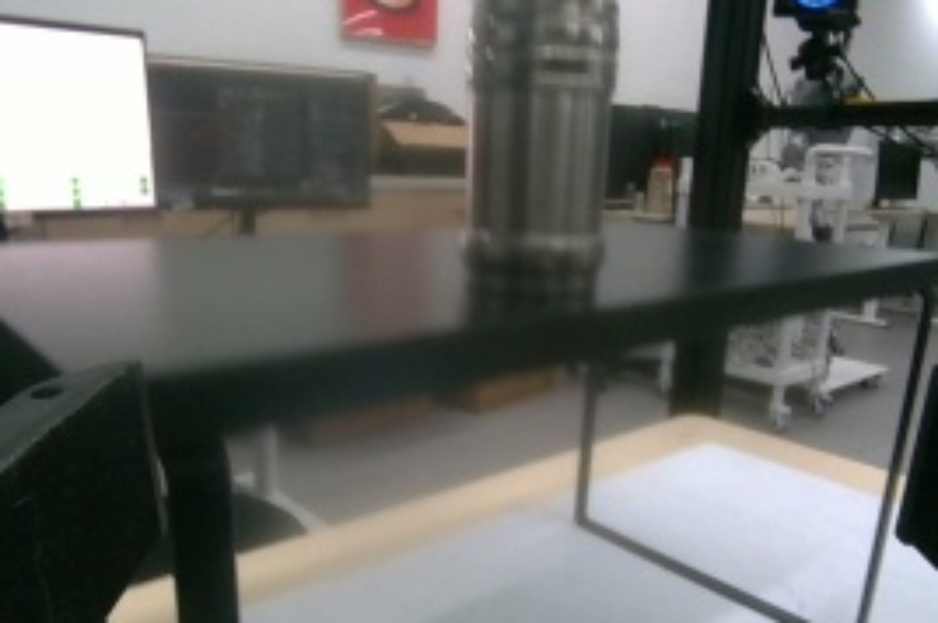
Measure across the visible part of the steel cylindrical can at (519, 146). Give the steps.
Actual span: about 3.8 cm
Endpoints: (470, 145), (607, 149)
Span in the image = sqrt((607 - 470)^2 + (149 - 145)^2) = 137 px
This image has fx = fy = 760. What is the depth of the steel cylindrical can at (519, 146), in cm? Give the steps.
Distance = focal length * actual span / span in the image = 760 * 3.8 / 137 = 21.1 cm
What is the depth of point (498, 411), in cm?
292.1
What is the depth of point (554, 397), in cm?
310.6
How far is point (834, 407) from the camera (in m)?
3.019
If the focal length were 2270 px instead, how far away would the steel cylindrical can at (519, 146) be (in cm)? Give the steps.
Distance = focal length * actual span / span in the image = 2270 * 3.8 / 137 = 63.0 cm
